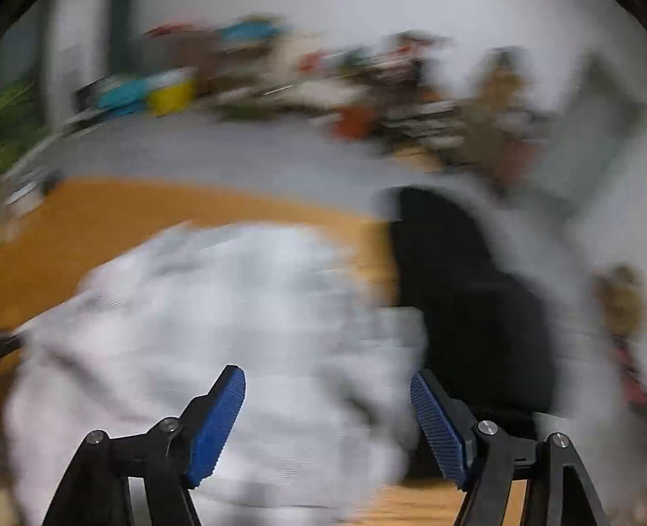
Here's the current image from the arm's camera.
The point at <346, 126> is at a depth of 188.2 cm.
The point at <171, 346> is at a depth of 22.1 cm.
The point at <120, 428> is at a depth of 15.5 cm.
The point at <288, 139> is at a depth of 153.6 cm.
